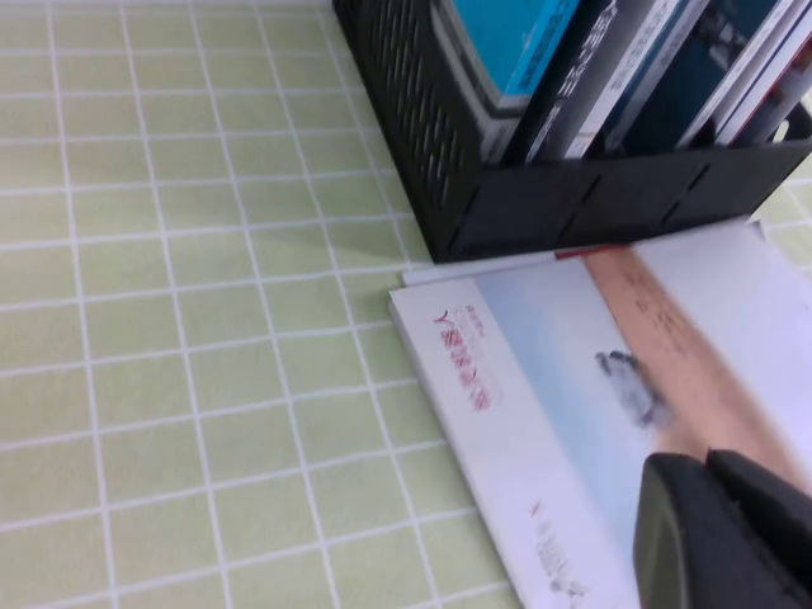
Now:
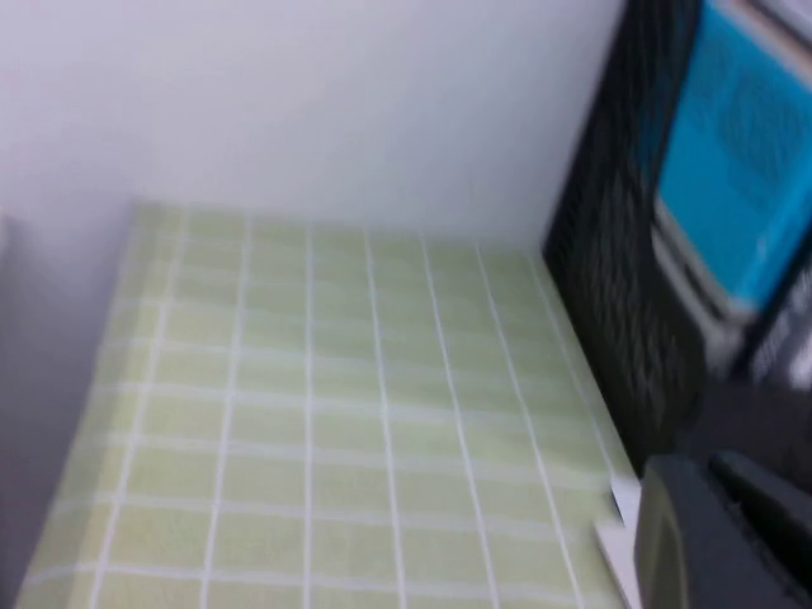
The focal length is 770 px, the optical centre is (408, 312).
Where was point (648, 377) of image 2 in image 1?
[437, 166]
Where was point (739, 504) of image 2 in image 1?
on the gripper
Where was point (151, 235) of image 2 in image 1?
out of view
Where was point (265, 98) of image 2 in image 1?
out of view
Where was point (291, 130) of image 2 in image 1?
out of view
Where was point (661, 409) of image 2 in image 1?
[447, 200]
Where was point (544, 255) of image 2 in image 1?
[338, 13]
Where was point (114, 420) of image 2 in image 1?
out of view
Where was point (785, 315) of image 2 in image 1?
[553, 109]
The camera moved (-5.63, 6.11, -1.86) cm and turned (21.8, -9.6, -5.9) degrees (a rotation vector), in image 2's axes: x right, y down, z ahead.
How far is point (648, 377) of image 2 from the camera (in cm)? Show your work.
Match in image 1: (437, 166)
Lens distortion: small
Corrected for the turn = (437, 166) rotated by (-21.8, 9.6, 5.9) degrees = (570, 474)
Parallax in y = 474 − 377 = 97 px
Pixels from centre = 474 − 312 = 162 px
Depth = (focal length × move down − pixels from centre × move ahead) ÷ parallax = (770 × 6.11 − 162 × (-1.86)) ÷ 97 = (4704.7 − (-301.32)) ÷ 97 = 5006.02 ÷ 97 = 51.6 cm
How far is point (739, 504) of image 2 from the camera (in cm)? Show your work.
Match in image 1: it moves with the camera, so can't triangulate
Depth by eye ≈ 9.6 cm
